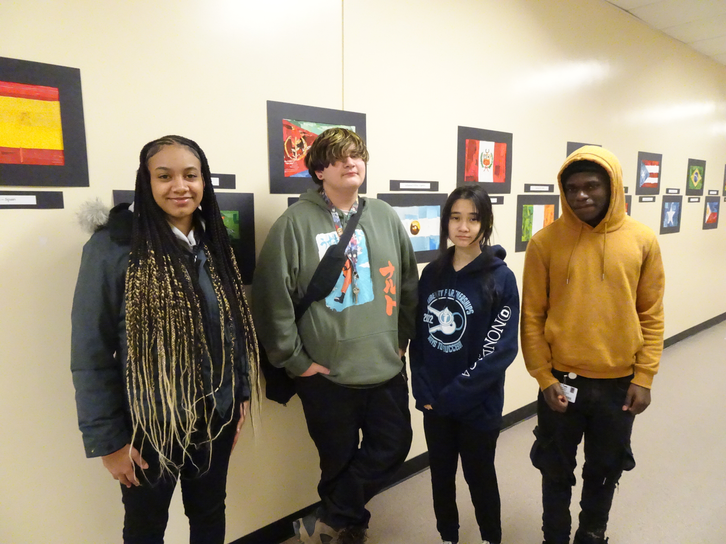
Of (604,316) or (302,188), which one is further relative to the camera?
(302,188)

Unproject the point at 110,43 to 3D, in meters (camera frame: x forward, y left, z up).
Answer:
(1.35, 0.78, 0.71)

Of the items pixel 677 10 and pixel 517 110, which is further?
pixel 677 10

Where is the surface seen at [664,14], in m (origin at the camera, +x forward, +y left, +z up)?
(3.28, -2.27, 1.94)

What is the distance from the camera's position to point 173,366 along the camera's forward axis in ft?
3.82

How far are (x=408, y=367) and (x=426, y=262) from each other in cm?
57

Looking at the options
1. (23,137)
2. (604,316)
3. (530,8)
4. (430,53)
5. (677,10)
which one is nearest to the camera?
(23,137)

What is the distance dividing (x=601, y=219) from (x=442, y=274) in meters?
0.57

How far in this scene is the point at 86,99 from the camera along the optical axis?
4.38 feet

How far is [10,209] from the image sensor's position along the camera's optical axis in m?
1.26

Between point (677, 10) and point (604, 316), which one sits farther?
point (677, 10)

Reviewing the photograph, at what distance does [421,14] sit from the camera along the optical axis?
2.10 m

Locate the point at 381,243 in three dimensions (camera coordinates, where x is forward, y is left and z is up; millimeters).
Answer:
(1593, -69, 103)

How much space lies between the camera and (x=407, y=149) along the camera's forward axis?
2.14 m

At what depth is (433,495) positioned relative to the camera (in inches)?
65.6

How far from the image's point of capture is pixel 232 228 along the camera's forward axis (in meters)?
1.64

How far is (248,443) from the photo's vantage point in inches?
71.1

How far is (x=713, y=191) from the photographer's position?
4758mm

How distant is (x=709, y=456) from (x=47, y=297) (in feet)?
11.0

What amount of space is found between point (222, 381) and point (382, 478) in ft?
2.62

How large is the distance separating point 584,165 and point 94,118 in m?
1.60

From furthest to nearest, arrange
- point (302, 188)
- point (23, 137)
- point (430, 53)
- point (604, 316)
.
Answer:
point (430, 53), point (302, 188), point (604, 316), point (23, 137)

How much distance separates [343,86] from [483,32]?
1.02 metres
